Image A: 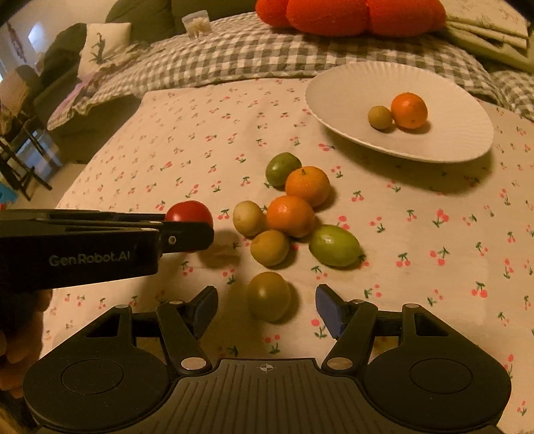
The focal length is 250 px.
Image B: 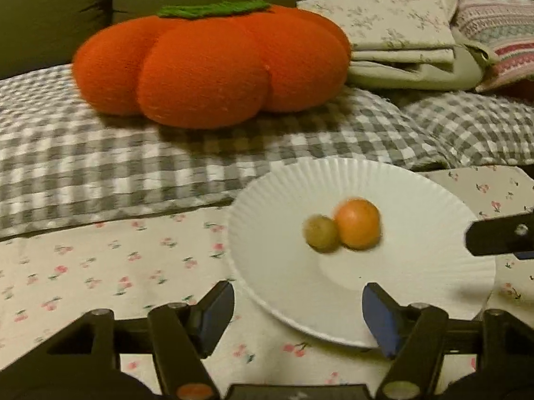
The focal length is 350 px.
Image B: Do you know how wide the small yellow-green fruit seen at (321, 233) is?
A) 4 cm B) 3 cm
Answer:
B
